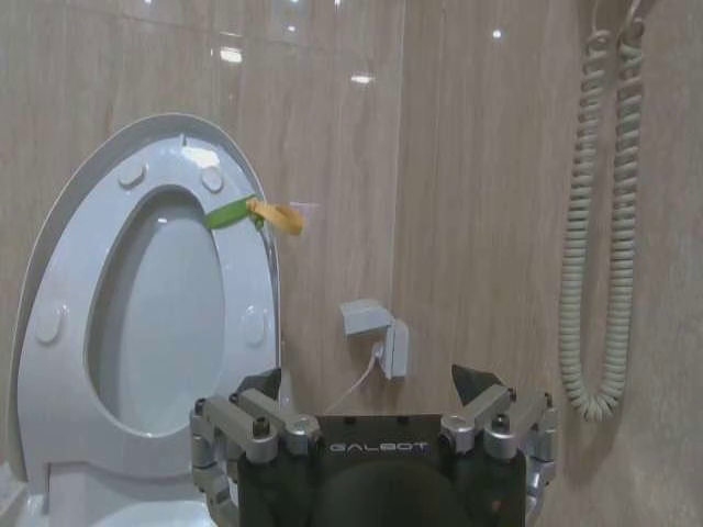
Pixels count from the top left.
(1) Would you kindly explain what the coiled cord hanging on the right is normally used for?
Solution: A coiled cord like this normally connects a handset to its base while letting it stretch.
(2) How far from the camera would you say point (x=499, y=41) is?
Solution: It's 20.6 in away.
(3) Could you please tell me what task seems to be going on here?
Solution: Probably a bathroom task involving the toilet
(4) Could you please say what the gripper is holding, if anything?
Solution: Nothing
(5) Tell me if the lid seen at (x=155, y=317) is nearer to the camera than 50 in.
Solution: yes
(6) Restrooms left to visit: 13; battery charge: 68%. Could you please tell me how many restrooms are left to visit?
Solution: 13 restrooms
(7) How much farther than point (x=227, y=230) is point (x=114, y=119) from the camera?
Solution: 8.7 in behind.
